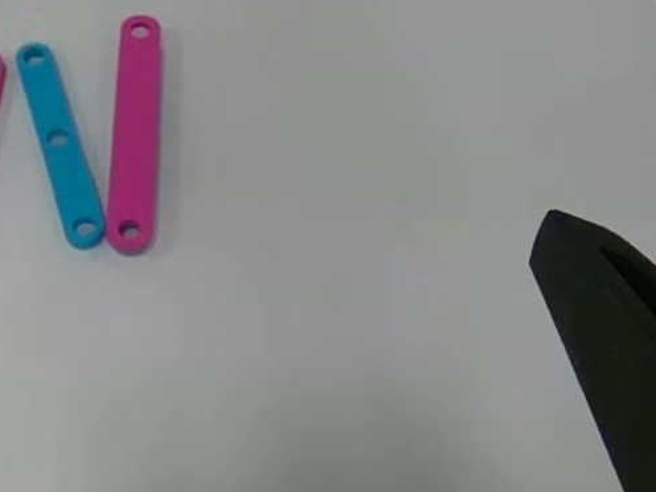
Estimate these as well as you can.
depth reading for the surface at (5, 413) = 0.311 m
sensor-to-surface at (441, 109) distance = 0.416 m
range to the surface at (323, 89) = 0.414 m
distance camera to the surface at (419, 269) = 0.370 m
